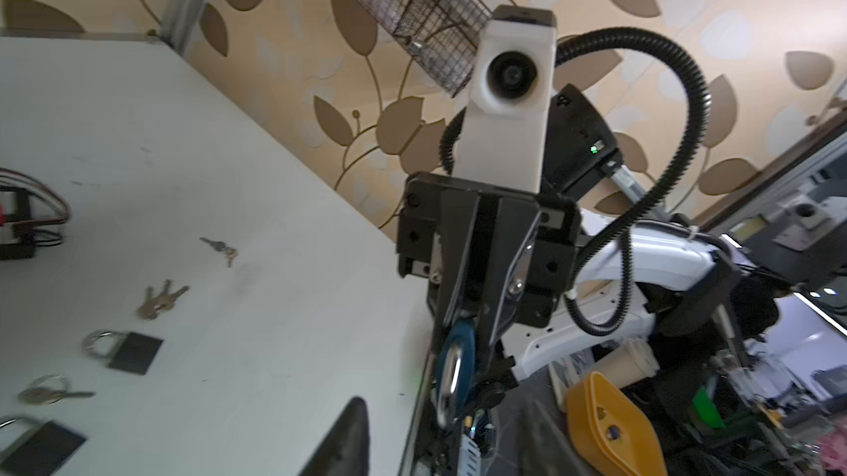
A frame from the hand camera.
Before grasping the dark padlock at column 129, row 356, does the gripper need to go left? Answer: yes
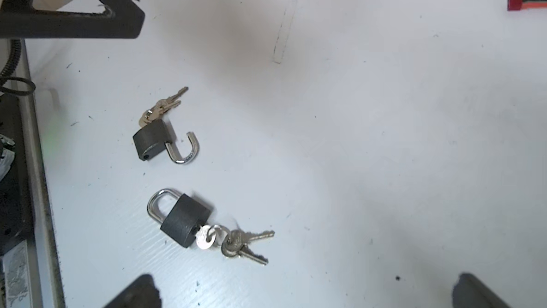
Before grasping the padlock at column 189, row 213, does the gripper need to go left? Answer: yes
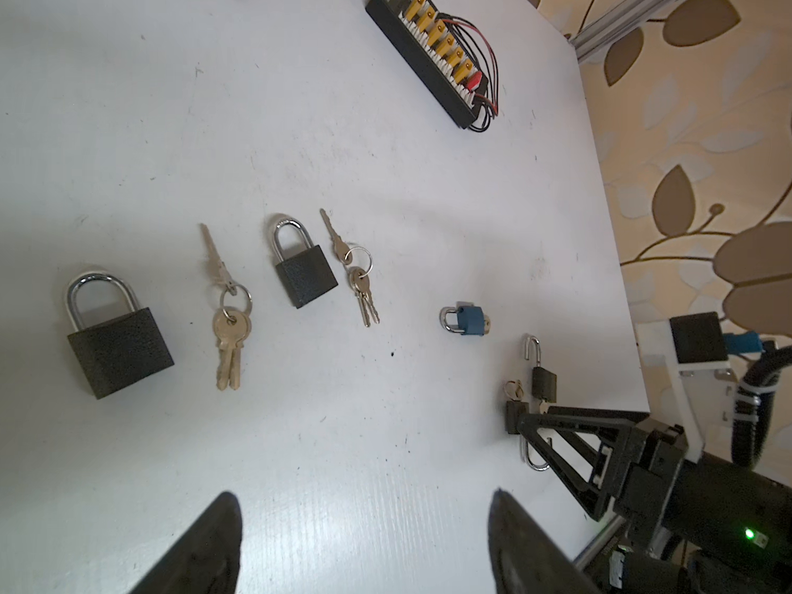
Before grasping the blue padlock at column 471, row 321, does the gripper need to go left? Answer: no
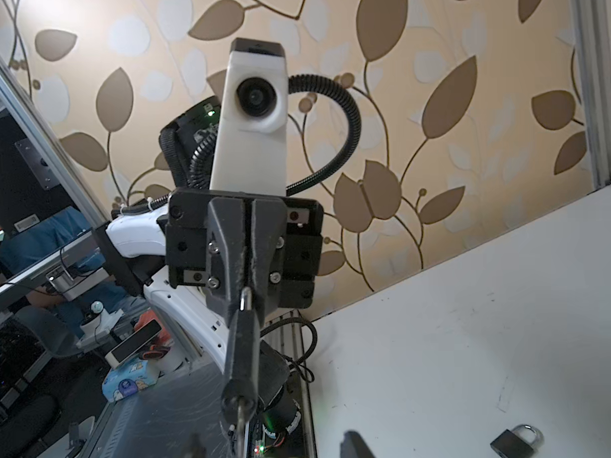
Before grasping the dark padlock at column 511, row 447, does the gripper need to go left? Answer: no
